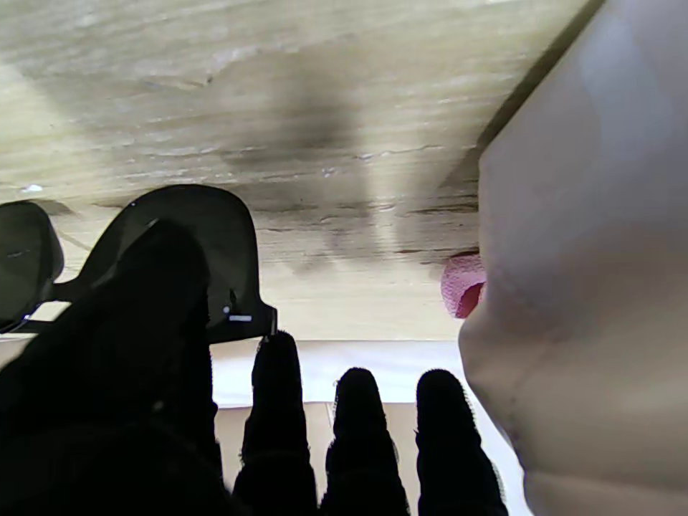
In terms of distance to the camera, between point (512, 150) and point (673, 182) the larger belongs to point (512, 150).
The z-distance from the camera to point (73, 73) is 8.7 centimeters.
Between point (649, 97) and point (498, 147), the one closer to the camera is point (649, 97).
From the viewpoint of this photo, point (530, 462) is 10.2 centimeters away.
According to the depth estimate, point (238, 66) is 9.0 centimeters from the camera.
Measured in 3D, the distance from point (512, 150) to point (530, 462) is 7.7 centimeters.
